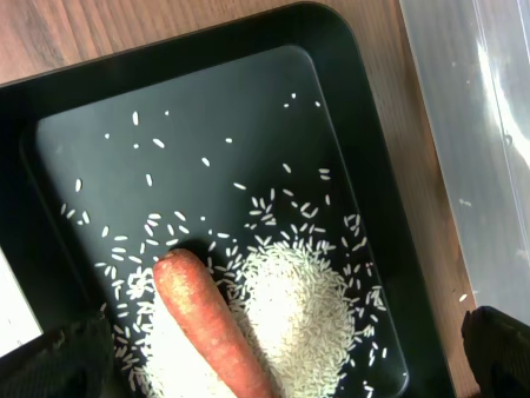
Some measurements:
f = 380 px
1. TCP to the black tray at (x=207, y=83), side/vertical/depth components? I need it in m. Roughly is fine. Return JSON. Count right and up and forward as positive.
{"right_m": -0.04, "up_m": 0.03, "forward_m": 0.15}
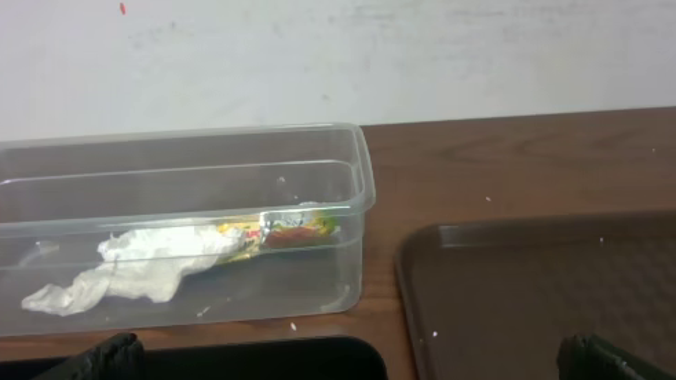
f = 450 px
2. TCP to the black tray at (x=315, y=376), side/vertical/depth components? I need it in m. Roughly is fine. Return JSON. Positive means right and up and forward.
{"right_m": -0.02, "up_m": -0.14, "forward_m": 0.12}
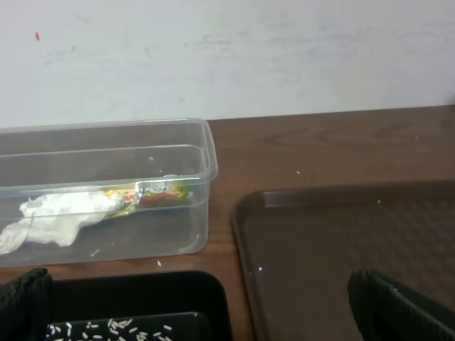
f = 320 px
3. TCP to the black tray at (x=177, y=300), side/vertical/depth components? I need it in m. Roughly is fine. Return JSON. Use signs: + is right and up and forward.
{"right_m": -0.02, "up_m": -0.14, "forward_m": 0.12}
